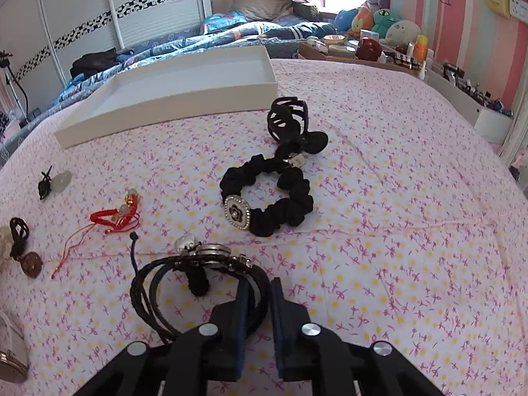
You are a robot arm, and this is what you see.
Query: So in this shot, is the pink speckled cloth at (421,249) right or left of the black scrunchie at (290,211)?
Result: Right.
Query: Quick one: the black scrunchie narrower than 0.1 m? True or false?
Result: True.
